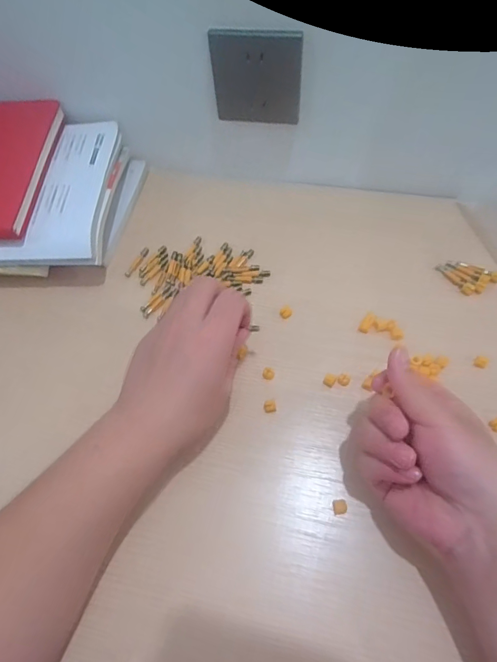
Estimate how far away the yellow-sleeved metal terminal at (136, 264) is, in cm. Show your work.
Opposite edges: (147, 248), (126, 277)
Actual size ~ 4.0 cm
Size in the image = sqrt((147 - 126)**2 + (277 - 248)**2) = 36 px
Focal length ~ 420 px
Distance from the camera = focal length * actual size / size in the image = 420 * 4.0 / 36 = 46.7 cm
